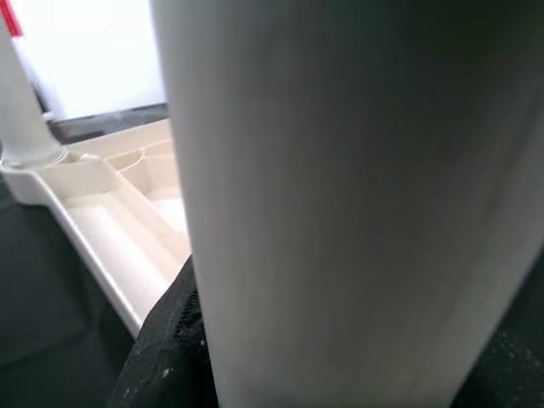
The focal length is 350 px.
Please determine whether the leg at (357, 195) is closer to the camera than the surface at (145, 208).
Yep.

